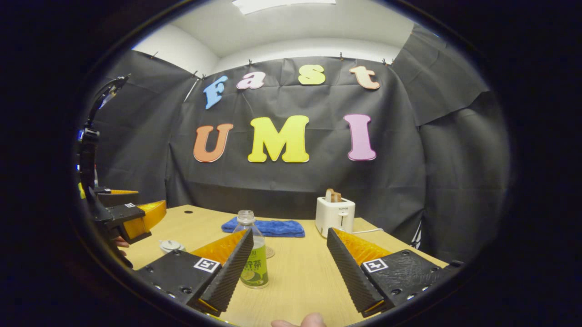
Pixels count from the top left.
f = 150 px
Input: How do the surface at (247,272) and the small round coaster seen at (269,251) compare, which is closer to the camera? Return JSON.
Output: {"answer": "surface at (247,272)"}
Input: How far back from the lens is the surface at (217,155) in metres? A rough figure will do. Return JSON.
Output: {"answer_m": 0.92}
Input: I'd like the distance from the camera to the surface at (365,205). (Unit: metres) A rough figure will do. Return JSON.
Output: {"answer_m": 0.70}
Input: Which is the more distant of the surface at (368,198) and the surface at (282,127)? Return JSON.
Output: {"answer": "surface at (282,127)"}
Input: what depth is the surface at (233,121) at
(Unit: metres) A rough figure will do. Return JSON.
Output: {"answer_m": 0.95}
